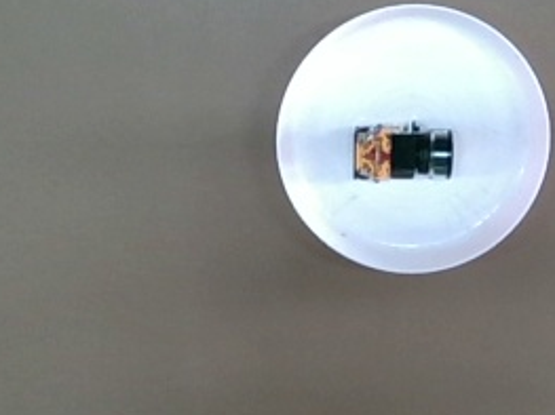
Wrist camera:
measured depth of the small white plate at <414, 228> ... 58 cm
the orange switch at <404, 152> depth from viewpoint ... 54 cm
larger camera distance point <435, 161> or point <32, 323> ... point <32, 323>
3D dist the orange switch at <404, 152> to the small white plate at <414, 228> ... 7 cm
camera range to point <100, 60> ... 57 cm
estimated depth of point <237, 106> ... 57 cm
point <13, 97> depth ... 58 cm
